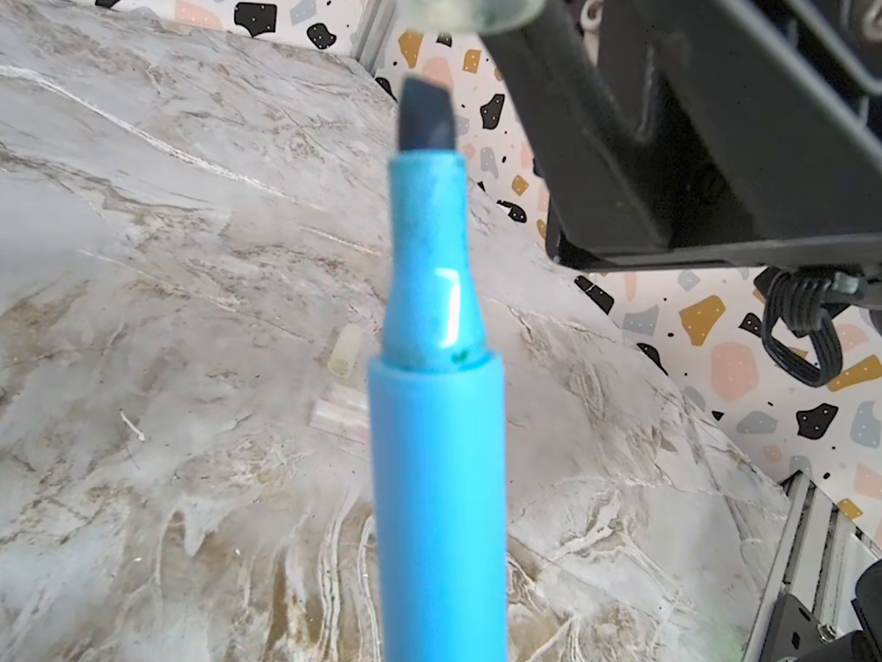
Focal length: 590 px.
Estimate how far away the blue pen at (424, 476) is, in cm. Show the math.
Real span ≈ 1.4 cm
Edge pixels: (374, 479), (504, 473)
Span in pixels = √((504 - 374)² + (479 - 473)²) = 130 px
Depth = focal length × real span / span in pixels = 590 × 1.4 / 130 = 6.4 cm
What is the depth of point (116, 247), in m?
0.349
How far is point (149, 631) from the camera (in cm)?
23.0
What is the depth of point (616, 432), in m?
0.500
